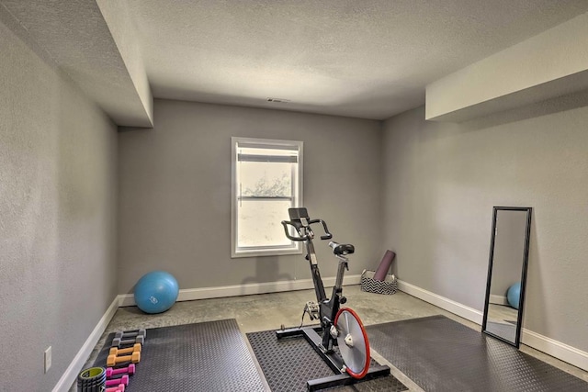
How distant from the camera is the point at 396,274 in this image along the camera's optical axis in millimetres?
4785

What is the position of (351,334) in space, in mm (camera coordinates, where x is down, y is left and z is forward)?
(979, -405, 2320)

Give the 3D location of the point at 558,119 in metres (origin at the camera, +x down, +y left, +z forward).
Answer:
(-0.65, -2.26, 2.82)

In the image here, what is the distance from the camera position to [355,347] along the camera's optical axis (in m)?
2.28

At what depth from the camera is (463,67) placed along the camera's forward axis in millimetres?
3080

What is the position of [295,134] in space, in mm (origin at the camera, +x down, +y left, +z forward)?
(-883, -20, 4719)

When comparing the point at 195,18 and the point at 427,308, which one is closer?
the point at 195,18

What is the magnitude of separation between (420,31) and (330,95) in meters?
1.62

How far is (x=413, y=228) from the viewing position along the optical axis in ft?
14.8

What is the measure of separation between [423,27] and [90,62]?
7.45ft

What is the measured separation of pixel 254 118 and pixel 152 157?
141cm

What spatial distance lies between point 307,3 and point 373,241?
3800mm

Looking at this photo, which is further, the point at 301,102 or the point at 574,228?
the point at 301,102

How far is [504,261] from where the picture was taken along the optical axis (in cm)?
325

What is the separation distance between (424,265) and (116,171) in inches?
159

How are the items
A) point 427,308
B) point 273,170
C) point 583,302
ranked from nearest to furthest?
point 583,302 < point 427,308 < point 273,170

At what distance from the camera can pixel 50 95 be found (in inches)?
78.9

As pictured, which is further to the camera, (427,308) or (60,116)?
(427,308)

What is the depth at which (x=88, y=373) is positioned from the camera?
1.98 meters

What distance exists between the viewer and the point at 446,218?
3.98 meters

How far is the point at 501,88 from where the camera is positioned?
2738 mm

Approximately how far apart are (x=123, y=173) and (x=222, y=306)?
202 cm

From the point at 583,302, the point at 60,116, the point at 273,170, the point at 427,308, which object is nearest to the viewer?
the point at 60,116
